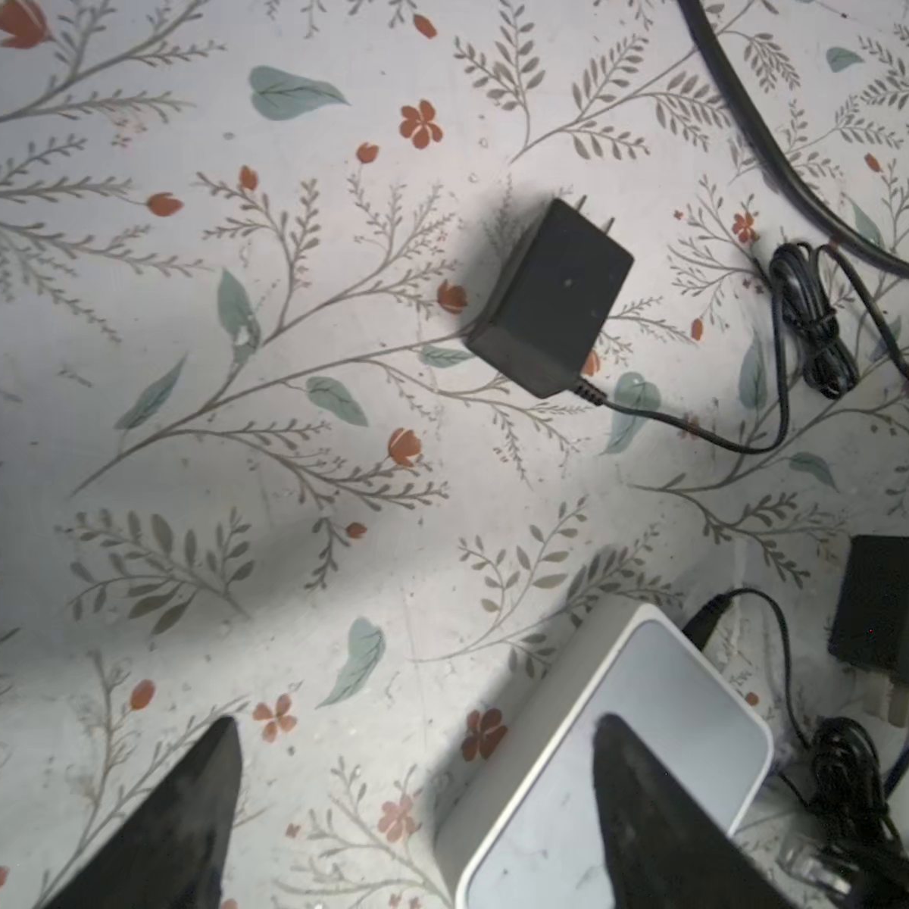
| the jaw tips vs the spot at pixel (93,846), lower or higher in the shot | higher |
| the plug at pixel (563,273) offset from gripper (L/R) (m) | right by 0.050 |
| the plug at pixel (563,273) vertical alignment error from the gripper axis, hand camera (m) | up by 0.063 |
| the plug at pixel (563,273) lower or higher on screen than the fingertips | higher |
